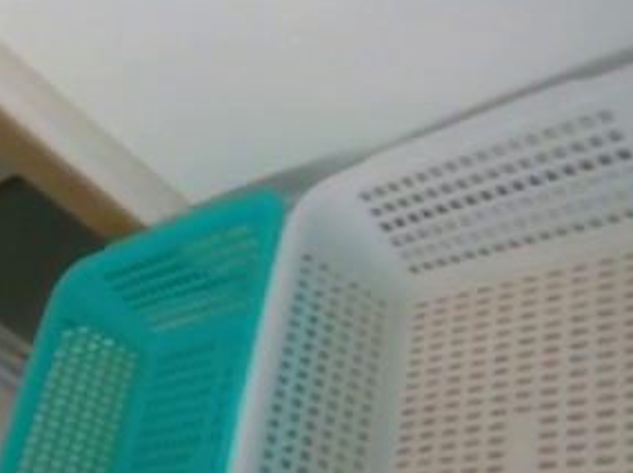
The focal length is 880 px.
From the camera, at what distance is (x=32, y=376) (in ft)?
2.355

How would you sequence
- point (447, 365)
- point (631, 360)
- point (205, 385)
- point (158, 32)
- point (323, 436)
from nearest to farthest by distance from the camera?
point (631, 360), point (323, 436), point (447, 365), point (158, 32), point (205, 385)

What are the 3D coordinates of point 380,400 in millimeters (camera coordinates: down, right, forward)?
(112, 43, 599)

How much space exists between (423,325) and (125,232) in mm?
375

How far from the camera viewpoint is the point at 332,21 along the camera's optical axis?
620mm

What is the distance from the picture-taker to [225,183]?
2.620 ft

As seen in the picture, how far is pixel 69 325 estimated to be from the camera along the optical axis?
0.761m

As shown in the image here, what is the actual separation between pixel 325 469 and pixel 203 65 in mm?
318

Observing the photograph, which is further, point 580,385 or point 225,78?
point 225,78

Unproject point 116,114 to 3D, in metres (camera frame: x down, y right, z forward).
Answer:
(-0.104, -0.170, 0.743)

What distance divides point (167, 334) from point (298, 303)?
24.1 centimetres

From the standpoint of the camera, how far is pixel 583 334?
55.0 centimetres

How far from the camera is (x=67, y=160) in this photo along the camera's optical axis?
80.1cm

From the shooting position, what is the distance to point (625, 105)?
0.521m

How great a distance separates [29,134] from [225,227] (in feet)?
0.737

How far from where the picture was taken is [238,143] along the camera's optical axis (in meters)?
0.746

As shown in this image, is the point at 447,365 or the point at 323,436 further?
the point at 447,365

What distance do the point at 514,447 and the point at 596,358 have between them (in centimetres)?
6.9

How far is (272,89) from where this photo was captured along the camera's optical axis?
0.685 meters

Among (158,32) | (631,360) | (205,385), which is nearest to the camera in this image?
(631,360)

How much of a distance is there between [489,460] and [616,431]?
0.240 ft

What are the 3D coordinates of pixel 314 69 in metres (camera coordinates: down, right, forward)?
(-0.119, -0.004, 0.661)
